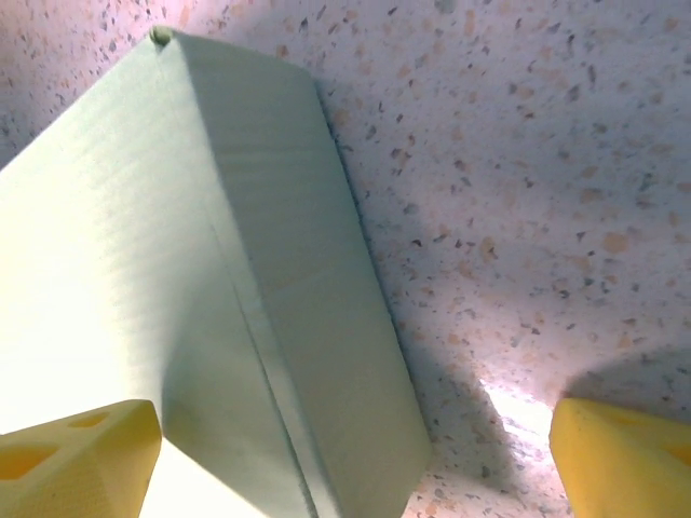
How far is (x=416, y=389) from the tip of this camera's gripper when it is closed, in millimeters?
24

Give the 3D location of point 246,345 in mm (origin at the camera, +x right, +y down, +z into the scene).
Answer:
(-18, 15, 78)

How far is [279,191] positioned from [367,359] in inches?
1.66

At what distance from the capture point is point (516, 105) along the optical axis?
0.278 feet

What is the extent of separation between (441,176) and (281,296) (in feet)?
0.148

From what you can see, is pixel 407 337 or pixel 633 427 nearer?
pixel 633 427

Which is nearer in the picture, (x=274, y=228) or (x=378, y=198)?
(x=274, y=228)

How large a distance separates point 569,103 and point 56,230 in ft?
0.384

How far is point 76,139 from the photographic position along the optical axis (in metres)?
0.089

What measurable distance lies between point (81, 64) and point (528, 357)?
171 millimetres

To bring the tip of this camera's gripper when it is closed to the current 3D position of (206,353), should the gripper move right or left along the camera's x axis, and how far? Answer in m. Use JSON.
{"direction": "left", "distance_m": 0.029}

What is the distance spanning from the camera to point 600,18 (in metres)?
0.075

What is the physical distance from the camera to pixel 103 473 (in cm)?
7.5

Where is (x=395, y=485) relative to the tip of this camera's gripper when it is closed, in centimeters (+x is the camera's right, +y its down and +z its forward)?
(1.0, 1.5, 0.1)

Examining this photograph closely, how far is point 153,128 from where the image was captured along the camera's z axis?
76 mm

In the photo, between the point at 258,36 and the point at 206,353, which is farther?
the point at 258,36

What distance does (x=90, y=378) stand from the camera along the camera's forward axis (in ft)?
0.368

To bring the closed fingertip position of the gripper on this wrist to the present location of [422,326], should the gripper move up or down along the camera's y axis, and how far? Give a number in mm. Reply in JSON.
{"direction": "up", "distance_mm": 19}

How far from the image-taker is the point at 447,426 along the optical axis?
108 mm

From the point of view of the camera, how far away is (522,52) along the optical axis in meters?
0.082

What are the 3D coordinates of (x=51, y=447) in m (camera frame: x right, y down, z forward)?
(-0.050, 0.031, 0.071)

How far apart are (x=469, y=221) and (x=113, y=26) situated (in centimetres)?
13.0

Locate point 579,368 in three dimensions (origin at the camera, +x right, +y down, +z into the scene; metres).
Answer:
(0.050, 0.022, 0.090)

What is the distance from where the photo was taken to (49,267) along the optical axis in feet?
0.353

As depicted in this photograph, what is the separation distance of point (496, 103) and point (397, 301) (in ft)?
0.166
